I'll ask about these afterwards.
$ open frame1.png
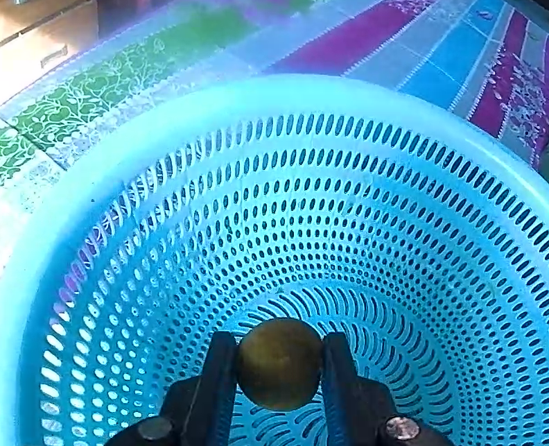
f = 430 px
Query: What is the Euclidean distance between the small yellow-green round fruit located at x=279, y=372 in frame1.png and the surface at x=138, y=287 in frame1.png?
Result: 12.6cm
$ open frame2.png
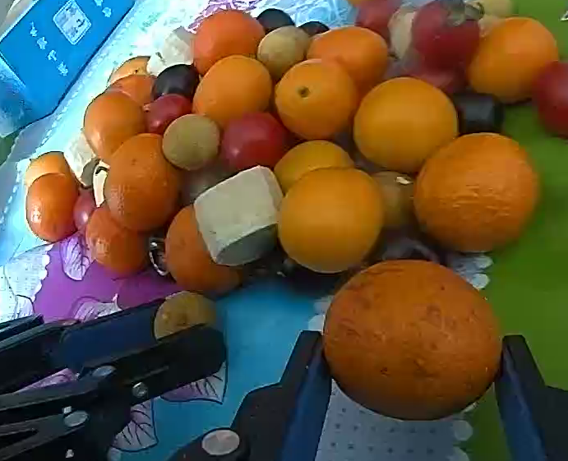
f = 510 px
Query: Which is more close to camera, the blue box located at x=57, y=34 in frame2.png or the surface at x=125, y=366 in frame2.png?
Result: The surface at x=125, y=366 in frame2.png
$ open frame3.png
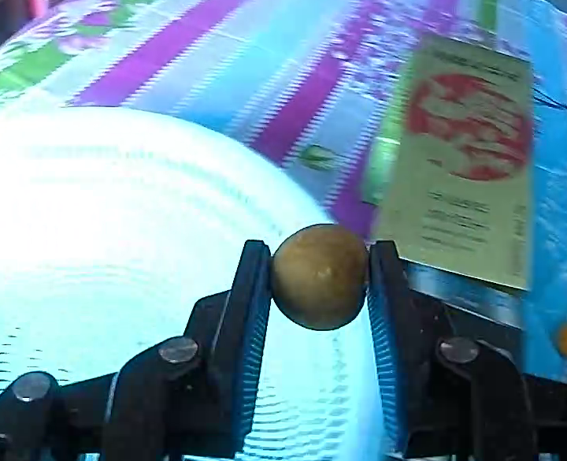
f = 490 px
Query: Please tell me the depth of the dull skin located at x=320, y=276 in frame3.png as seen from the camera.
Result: 11.3cm
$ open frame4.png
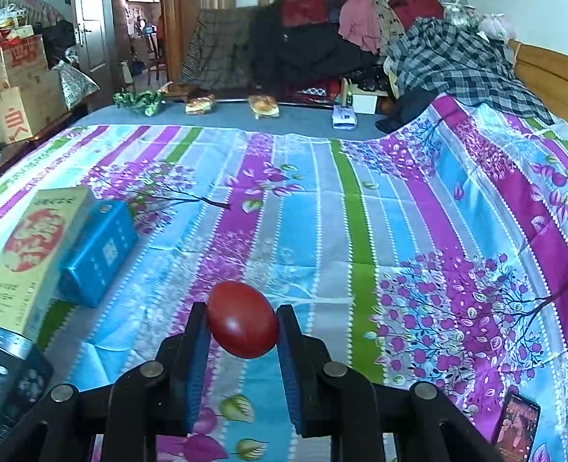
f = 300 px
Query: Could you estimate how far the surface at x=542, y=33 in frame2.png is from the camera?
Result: 17.6cm
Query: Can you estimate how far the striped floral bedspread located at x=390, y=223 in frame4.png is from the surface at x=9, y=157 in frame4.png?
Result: 166.7cm
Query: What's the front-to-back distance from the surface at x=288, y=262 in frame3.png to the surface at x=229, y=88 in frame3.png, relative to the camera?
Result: 41.6cm
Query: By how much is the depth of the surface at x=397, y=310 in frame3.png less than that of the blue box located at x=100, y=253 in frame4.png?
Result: 29.5cm
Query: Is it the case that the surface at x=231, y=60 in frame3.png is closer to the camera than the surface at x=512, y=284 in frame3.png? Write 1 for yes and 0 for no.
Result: 0
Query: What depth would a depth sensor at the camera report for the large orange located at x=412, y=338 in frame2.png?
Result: 10.0cm
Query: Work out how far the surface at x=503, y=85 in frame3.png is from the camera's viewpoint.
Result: 39.2cm
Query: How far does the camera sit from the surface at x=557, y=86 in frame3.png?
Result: 64.1cm
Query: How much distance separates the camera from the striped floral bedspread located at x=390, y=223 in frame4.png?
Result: 59.8cm
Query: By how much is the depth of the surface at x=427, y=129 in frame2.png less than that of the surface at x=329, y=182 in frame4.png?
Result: 54.0cm
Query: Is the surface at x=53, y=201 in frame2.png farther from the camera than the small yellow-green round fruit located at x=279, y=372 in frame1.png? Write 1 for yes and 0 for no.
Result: 1
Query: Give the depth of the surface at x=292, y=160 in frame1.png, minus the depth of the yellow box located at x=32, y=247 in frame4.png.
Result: -4.3cm
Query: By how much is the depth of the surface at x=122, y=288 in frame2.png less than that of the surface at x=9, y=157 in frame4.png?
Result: 76.8cm
